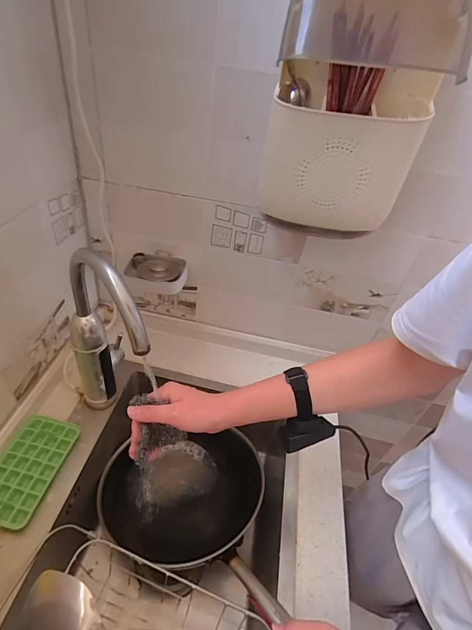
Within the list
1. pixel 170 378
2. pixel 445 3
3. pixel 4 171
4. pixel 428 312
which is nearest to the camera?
pixel 428 312

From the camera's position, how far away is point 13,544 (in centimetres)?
46.4

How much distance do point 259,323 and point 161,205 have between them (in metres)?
0.34

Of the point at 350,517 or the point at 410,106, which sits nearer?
the point at 410,106

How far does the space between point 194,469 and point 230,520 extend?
0.431 ft

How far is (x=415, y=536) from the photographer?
17.55 inches

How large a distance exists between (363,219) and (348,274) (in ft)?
0.56

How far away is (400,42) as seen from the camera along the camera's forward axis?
0.43 meters

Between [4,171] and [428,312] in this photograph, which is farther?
[4,171]

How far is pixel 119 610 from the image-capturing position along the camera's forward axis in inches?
19.19

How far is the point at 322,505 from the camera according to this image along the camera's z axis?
58.8 cm

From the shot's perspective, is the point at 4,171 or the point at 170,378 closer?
the point at 4,171

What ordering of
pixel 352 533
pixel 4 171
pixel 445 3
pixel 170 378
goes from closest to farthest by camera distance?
pixel 445 3
pixel 4 171
pixel 352 533
pixel 170 378

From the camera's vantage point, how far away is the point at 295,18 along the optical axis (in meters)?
0.41

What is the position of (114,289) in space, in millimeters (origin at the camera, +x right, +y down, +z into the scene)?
(-143, -28, 384)

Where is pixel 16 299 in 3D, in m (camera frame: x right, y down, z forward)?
(-0.371, -0.025, 0.537)

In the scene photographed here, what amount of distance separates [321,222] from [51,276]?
494mm

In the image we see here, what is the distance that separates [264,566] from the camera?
2.135 ft

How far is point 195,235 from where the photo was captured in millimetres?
679

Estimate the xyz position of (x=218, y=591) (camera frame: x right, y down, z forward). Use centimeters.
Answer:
(-3.1, 44.3, 53.3)

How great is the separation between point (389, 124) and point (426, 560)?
521 mm

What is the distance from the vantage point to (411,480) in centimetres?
48.8

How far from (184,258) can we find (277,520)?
0.59 meters
